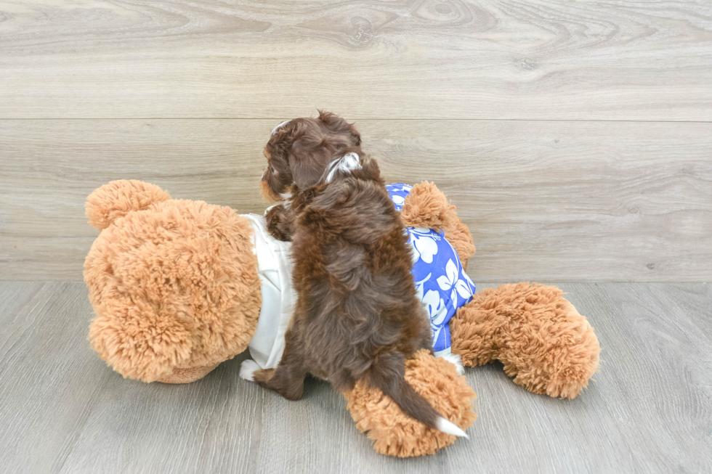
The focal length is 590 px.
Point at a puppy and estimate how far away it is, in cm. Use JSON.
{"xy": [352, 289], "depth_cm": 56.6}
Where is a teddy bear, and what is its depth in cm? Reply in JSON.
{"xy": [240, 278], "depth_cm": 61.2}
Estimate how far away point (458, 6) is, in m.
0.752
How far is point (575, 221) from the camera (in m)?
0.871
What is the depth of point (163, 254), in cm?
58.1
